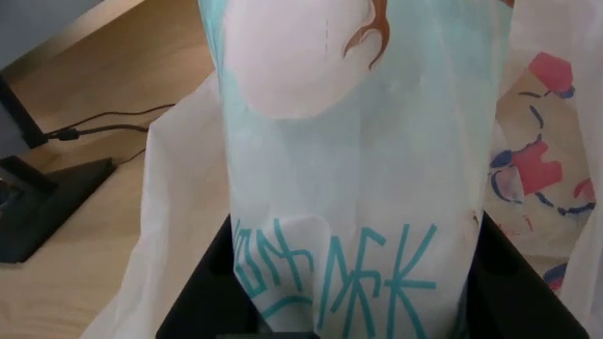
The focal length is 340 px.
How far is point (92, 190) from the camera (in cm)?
46.8
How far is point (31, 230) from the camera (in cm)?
43.4
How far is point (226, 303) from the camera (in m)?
0.074
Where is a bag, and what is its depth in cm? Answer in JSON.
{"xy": [360, 78], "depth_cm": 6.2}
